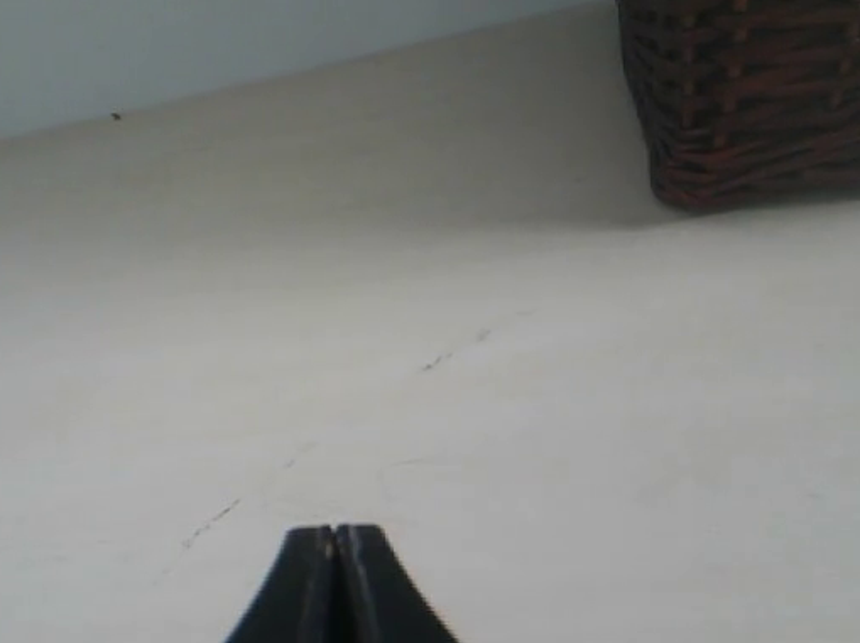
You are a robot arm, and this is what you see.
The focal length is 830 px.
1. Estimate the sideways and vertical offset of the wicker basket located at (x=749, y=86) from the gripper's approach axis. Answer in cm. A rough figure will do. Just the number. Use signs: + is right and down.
(17, -6)
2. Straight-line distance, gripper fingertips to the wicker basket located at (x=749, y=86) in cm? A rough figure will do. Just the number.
32
